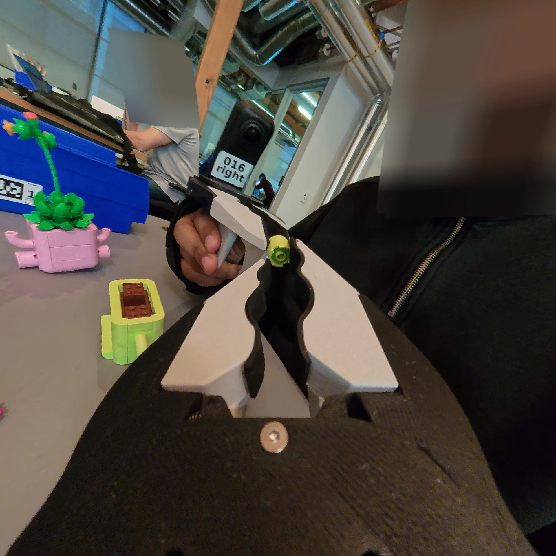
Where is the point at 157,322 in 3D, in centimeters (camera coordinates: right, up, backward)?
(-9.3, -3.5, -18.0)

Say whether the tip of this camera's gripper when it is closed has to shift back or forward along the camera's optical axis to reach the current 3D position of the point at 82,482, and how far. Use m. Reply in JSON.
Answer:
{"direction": "back", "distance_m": 0.106}

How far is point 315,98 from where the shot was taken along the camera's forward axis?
11.593 feet

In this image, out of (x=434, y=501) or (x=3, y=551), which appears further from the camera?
(x=3, y=551)

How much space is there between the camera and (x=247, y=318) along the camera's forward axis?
3.42 inches

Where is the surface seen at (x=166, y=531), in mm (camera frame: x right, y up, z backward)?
(-18, -42, -38)

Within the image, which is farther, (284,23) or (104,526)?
(284,23)

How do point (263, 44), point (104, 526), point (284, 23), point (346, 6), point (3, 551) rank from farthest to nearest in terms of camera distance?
point (263, 44)
point (284, 23)
point (346, 6)
point (3, 551)
point (104, 526)

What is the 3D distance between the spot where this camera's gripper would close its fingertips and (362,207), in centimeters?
20.9

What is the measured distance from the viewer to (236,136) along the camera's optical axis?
236 millimetres

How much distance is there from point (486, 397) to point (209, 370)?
0.696ft

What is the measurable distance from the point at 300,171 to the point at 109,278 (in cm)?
314.9

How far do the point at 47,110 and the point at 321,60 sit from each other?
123.97 inches

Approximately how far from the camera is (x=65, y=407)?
0.142 m

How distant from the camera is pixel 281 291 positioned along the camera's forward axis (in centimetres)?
33.3

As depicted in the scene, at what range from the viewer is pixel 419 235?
0.817ft

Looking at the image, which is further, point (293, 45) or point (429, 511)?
point (293, 45)

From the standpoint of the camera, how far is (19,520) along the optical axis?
0.325 feet

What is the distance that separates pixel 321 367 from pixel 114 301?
0.184m

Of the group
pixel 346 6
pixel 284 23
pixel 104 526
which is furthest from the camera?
pixel 284 23

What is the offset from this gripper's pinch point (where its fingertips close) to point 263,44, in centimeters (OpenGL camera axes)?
(-20.8, 324.7, -310.5)

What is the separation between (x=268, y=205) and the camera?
12.235ft

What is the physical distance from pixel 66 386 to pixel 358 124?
3757mm

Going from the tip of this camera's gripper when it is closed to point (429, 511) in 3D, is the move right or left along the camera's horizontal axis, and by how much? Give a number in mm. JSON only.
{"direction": "right", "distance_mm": 26}

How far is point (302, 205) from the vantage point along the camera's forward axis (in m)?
3.272

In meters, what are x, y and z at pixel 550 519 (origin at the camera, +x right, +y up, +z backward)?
(0.168, -0.148, -0.144)
